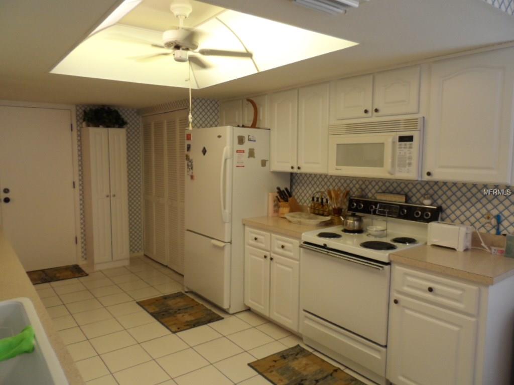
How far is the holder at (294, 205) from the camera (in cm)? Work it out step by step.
Opposite edges: (294, 197), (294, 212)
Actual size ~ 15.7 cm
Apparent size = 212 - 197 = 15 px
Focal length ~ 360 px
Depth = focal length * actual size / apparent size = 360 * 15.7 / 15 = 376.8 cm
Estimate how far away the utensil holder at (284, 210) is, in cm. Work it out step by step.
Opposite edges: (284, 201), (284, 217)
Actual size ~ 16.2 cm
Apparent size = 217 - 201 = 16 px
Depth = focal length * actual size / apparent size = 360 * 16.2 / 16 = 364.5 cm
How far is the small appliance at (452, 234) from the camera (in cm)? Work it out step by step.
Opposite edges: (427, 233), (471, 239)
Actual size ~ 29.7 cm
Apparent size = sqrt((471 - 427)**2 + (239 - 233)**2) = 44 px
Depth = focal length * actual size / apparent size = 360 * 29.7 / 44 = 243.0 cm
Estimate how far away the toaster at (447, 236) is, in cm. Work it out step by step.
Opposite edges: (427, 233), (471, 239)
Actual size ~ 29.6 cm
Apparent size = sqrt((471 - 427)**2 + (239 - 233)**2) = 44 px
Depth = focal length * actual size / apparent size = 360 * 29.6 / 44 = 242.2 cm
